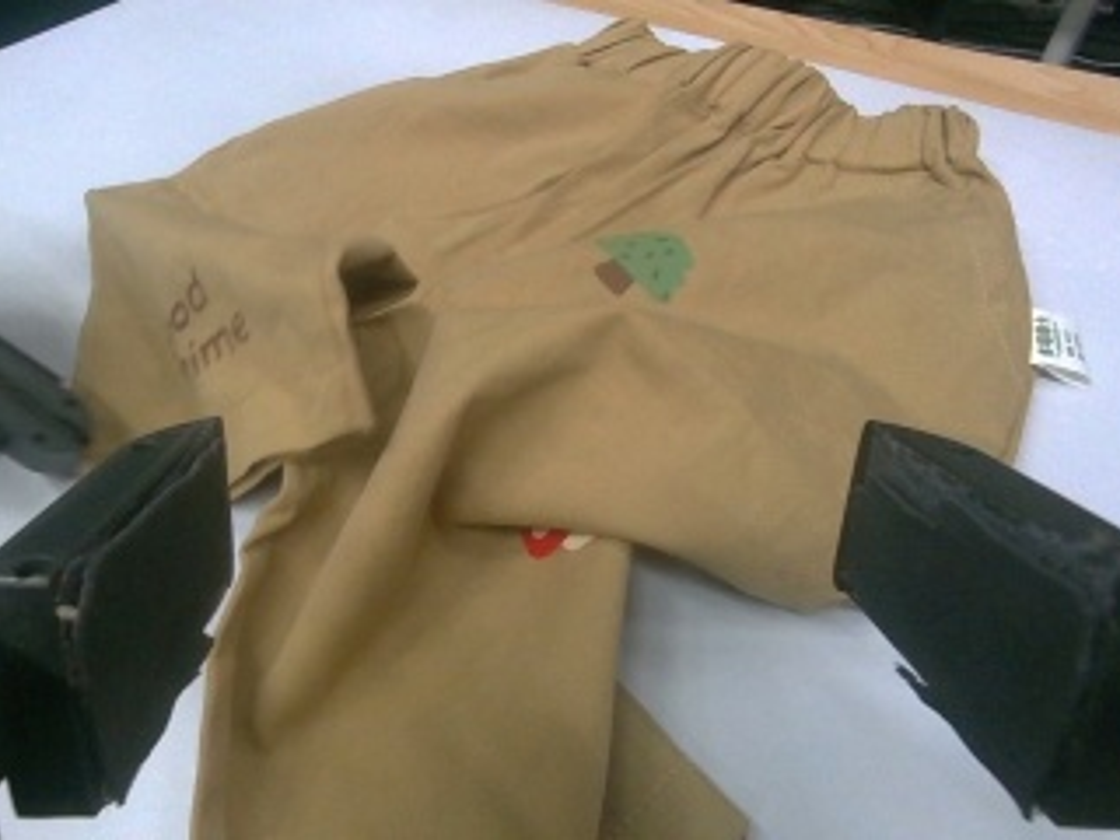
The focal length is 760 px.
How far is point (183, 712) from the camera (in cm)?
18.4
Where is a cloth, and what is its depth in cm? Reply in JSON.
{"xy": [516, 204], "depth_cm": 29.5}
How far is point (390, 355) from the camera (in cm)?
23.2
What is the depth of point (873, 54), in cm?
41.3
